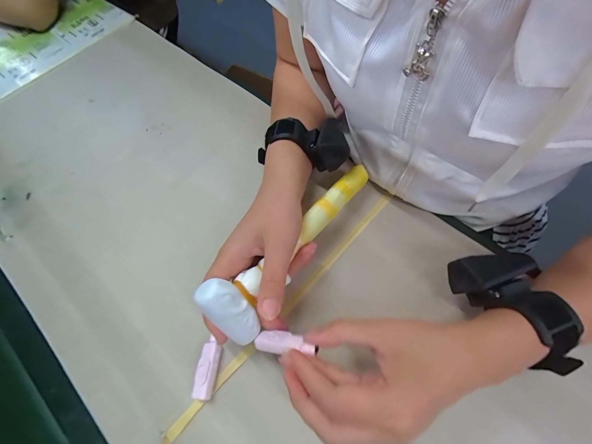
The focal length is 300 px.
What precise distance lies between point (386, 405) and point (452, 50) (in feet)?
0.710

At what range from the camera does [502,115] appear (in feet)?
0.623

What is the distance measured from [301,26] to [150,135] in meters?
0.267

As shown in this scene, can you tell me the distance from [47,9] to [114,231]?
2.271 ft

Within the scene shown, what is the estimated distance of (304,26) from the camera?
0.259 meters

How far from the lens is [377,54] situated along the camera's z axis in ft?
0.700

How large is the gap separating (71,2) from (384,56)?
2.240ft

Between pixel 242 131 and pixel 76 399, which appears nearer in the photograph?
pixel 76 399

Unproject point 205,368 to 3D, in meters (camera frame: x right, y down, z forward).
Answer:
(-0.082, 0.133, 0.274)

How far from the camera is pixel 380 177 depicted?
1.082ft

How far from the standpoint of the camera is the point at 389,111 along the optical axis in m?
0.239

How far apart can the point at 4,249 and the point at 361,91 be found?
43.3 centimetres

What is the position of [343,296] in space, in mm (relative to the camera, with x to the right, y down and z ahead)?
(50, 78, 316)

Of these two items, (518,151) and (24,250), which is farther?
(24,250)

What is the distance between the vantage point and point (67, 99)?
0.459m

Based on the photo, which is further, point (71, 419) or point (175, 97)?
point (175, 97)

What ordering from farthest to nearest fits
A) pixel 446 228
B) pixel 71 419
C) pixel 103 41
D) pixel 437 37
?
pixel 103 41 → pixel 446 228 → pixel 71 419 → pixel 437 37

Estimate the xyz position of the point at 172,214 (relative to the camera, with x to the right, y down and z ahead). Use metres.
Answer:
(-0.166, -0.010, 0.406)

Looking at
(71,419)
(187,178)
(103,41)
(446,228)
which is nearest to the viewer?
(71,419)

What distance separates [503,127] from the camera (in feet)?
0.634

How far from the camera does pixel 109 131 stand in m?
0.431

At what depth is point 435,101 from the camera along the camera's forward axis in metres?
0.209

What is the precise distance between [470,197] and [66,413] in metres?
0.444
